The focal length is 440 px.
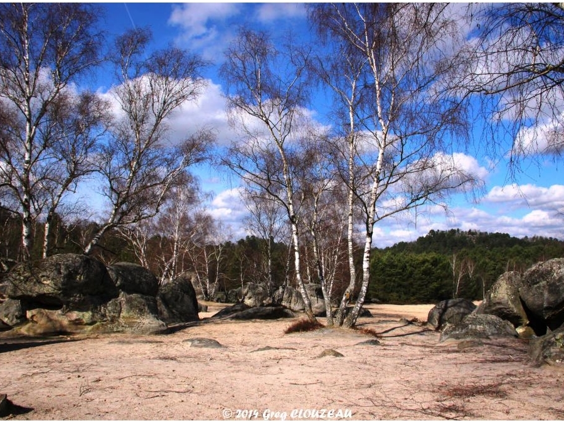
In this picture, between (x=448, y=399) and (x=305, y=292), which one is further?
(x=305, y=292)

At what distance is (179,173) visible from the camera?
591 inches

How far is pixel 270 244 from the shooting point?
29.5m

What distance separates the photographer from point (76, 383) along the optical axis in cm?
550

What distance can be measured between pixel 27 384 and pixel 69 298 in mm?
6565

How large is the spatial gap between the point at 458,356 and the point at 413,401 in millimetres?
3409

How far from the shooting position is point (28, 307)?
11.6 meters

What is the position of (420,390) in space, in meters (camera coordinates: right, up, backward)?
(1.71, -2.22, -5.37)

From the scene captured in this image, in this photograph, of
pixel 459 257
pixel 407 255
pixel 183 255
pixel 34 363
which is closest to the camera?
pixel 34 363

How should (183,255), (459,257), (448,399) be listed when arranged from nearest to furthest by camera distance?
(448,399) → (183,255) → (459,257)

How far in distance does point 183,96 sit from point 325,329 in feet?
28.9

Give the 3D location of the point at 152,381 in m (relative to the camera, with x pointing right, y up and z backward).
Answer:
(-1.68, -2.20, -5.67)

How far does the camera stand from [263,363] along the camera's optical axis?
23.7 feet

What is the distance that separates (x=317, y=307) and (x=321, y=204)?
555 centimetres

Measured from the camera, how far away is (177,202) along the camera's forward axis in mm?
29716

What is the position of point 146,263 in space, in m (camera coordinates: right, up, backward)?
(-8.67, -3.35, -28.00)

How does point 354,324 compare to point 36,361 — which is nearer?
point 36,361

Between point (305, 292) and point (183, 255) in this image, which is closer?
point (305, 292)

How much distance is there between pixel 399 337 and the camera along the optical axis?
463 inches

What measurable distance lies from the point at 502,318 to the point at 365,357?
5476mm

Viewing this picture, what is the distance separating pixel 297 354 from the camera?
817 cm

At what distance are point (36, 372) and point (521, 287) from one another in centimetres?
1004

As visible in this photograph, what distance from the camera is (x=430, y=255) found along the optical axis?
157ft
